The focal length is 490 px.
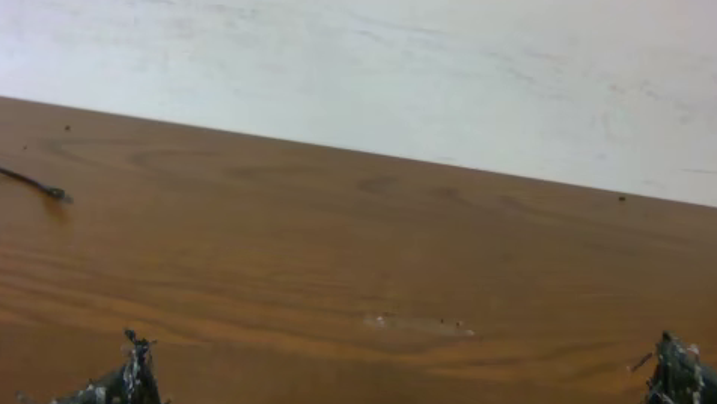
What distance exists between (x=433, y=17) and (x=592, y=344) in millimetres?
371

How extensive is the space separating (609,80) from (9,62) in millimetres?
690

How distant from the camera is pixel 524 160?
1.974ft

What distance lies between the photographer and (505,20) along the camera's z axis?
531 mm

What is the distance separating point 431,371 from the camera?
1.034 feet

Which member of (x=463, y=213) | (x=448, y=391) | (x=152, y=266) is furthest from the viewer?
(x=463, y=213)

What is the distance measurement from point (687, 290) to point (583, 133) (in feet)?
0.743

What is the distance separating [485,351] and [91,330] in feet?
0.857

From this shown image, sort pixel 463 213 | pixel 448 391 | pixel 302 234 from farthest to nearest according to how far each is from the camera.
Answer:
pixel 463 213, pixel 302 234, pixel 448 391

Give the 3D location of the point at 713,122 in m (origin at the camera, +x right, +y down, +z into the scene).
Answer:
(0.430, -0.097, 0.562)

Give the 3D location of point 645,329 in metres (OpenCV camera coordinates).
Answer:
(0.234, 0.103, 0.376)

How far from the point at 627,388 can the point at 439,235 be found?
20.7 cm

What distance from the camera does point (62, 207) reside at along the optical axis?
1.430 ft

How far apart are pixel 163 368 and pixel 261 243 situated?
144 mm

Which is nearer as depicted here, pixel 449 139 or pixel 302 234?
pixel 302 234

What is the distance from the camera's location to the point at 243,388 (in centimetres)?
29.0

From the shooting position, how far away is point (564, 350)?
345mm

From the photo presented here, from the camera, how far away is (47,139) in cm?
54.3

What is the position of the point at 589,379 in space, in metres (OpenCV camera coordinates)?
(0.161, 0.123, 0.322)

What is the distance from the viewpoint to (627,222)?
1.761 feet

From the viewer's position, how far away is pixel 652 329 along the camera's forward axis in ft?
1.235

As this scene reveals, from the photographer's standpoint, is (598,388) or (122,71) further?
(122,71)

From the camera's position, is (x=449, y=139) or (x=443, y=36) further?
(x=449, y=139)
